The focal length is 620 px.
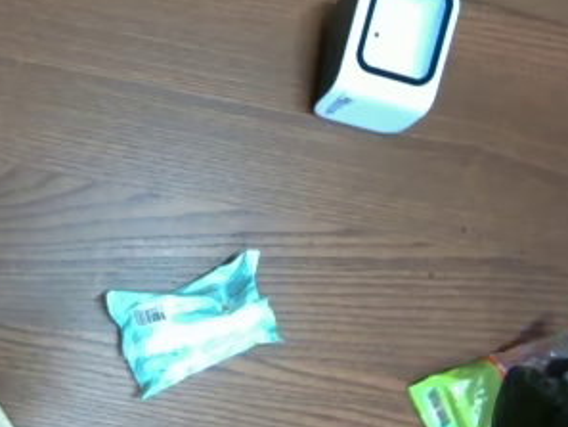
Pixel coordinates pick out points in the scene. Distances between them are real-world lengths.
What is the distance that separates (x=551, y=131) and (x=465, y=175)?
117mm

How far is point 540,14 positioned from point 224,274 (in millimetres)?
442

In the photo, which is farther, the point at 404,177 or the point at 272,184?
the point at 404,177

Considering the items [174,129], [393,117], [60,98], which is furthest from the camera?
[393,117]

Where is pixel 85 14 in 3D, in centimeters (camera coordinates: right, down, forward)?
(-17.0, -17.2, 50.6)

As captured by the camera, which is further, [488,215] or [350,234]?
[488,215]

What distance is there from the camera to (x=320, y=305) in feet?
1.805

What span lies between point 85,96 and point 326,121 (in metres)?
0.219

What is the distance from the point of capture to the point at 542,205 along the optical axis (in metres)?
0.661

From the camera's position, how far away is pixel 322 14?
1.965 ft

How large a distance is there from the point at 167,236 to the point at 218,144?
0.093 metres

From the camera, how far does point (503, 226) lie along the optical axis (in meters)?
0.639

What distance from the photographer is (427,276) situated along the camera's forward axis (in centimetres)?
59.7

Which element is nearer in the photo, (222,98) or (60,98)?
(60,98)

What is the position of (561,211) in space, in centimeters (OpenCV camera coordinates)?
(26.4, -0.3, 66.9)

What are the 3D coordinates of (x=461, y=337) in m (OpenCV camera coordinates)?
(0.153, 0.110, 0.600)

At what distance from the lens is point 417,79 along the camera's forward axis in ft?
1.788

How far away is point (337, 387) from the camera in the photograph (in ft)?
1.788

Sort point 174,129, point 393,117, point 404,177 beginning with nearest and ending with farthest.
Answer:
1. point 174,129
2. point 393,117
3. point 404,177

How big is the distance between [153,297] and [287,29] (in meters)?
0.276

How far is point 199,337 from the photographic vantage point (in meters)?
0.492

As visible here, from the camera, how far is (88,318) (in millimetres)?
470

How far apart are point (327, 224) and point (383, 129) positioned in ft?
0.334
